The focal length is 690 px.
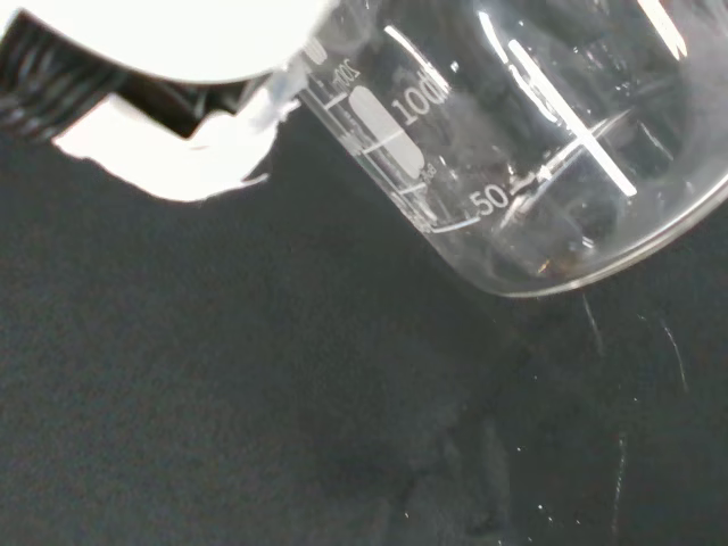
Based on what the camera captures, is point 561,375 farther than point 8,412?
Yes

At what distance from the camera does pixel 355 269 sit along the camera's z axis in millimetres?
274

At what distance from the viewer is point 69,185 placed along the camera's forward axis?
0.262 m

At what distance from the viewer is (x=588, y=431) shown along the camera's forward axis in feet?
0.934

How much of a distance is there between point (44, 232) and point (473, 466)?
0.616ft

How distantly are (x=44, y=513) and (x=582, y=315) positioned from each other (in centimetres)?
22.1

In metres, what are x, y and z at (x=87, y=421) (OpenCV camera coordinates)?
(-0.105, 0.055, 0.262)

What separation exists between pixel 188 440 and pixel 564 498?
0.151m

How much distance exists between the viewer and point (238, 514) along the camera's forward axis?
26.8 centimetres

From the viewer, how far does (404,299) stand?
0.276 m

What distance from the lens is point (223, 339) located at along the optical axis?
268 millimetres

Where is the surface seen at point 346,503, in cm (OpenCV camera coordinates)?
(-0.8, 9.0, 27.3)

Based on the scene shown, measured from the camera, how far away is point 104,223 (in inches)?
10.35

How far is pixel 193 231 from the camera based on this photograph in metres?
0.267

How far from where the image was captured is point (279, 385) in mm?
270

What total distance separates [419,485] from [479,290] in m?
0.081

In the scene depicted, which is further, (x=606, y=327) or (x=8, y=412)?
(x=606, y=327)

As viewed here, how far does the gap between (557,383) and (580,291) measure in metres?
0.039

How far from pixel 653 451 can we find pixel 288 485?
0.489ft

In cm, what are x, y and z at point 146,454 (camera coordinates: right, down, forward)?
(-8.3, 6.8, 26.4)
